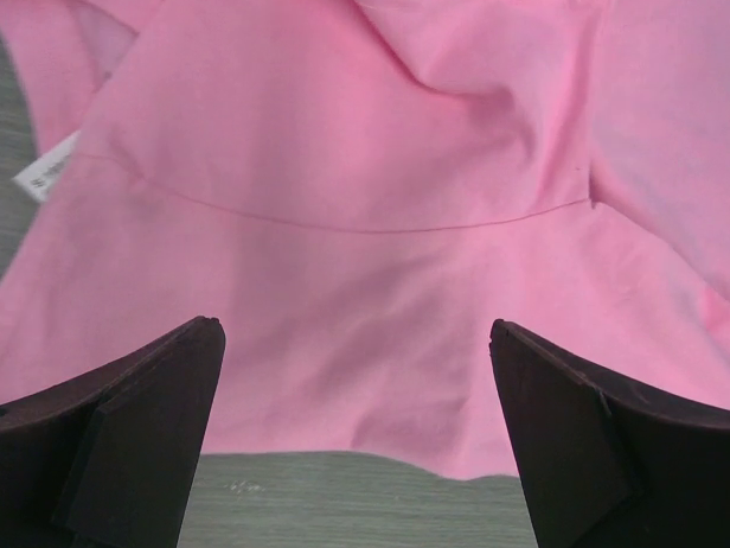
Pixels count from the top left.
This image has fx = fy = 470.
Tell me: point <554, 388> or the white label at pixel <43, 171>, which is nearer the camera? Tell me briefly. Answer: Going with point <554, 388>.
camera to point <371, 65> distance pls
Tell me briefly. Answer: Looks like 19.3 cm.
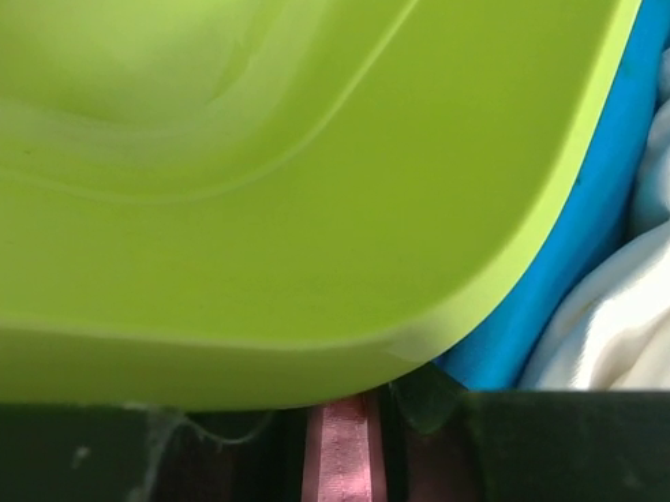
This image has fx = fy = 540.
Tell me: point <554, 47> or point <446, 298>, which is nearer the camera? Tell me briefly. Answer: Going with point <446, 298>.
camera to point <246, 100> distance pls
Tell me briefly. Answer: Looks like 13.9 cm.
